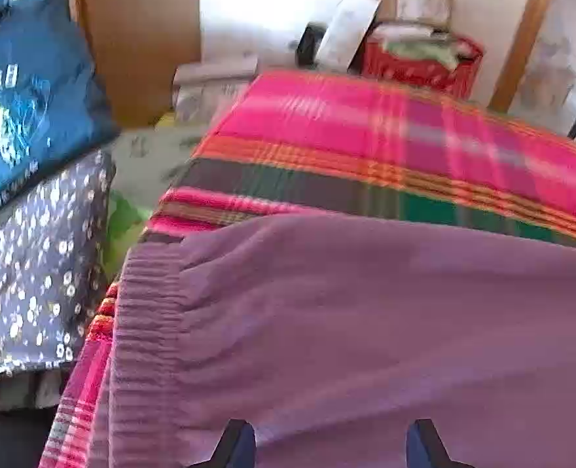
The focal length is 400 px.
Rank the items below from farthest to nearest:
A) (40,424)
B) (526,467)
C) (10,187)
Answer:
(10,187), (40,424), (526,467)

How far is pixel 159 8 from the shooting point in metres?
0.923

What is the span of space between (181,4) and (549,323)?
3.983ft

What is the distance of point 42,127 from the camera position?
0.424 m

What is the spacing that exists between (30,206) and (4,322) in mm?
131

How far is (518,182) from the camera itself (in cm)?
28.0

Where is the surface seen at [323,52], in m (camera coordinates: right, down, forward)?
(0.081, -0.511, 1.040)

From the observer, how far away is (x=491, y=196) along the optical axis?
0.262 metres

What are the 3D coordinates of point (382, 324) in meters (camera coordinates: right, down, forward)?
(0.041, 0.039, 0.168)

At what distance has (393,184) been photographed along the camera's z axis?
0.261m

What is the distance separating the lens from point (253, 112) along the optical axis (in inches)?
12.65

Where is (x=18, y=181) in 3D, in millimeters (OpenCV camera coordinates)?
(-344, -87, 432)

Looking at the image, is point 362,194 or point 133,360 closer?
point 133,360

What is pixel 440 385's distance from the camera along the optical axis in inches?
5.81

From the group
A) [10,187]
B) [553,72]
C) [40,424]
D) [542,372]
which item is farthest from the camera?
[553,72]

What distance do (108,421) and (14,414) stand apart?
0.531ft

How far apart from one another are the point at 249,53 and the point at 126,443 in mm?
1298

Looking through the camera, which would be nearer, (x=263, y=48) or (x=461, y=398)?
(x=461, y=398)

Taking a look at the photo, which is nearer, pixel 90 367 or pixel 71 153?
pixel 90 367

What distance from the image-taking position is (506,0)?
89.6 cm

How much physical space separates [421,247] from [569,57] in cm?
150.2

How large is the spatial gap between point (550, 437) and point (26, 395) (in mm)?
365

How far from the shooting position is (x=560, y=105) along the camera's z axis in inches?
50.09
